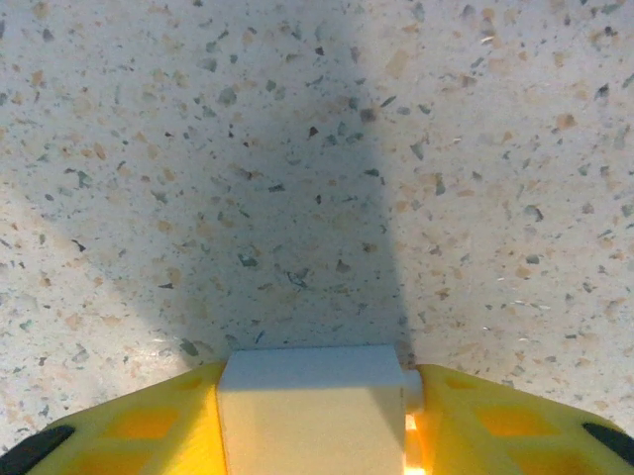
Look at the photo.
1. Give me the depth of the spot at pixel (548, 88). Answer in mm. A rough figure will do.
~78 mm
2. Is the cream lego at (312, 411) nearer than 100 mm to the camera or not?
Yes
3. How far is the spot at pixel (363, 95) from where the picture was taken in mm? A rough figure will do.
~79 mm
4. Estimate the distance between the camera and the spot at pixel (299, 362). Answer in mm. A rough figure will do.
~87 mm
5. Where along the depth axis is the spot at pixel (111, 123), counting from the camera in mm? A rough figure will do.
~81 mm
